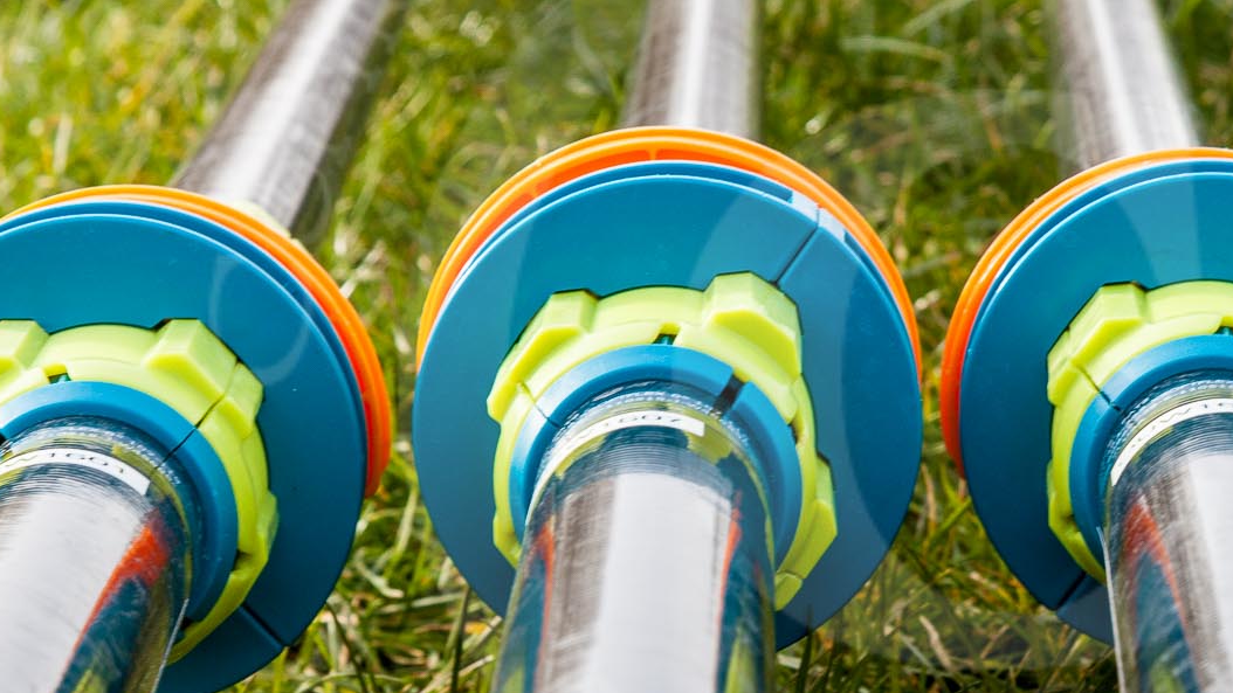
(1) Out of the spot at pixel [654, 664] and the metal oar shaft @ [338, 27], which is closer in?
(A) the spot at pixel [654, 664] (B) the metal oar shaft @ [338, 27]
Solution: (A) the spot at pixel [654, 664]
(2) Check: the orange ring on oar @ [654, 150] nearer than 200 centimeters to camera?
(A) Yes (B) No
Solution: (A) Yes
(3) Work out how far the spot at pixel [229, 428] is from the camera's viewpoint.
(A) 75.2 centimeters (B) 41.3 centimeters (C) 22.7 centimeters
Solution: (A) 75.2 centimeters
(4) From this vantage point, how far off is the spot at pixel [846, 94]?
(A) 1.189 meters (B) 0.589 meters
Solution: (A) 1.189 meters
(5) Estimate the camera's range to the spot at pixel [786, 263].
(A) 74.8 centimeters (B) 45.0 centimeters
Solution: (A) 74.8 centimeters
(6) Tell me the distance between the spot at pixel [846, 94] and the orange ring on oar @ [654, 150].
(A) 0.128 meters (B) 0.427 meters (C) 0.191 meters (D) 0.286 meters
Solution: (B) 0.427 meters
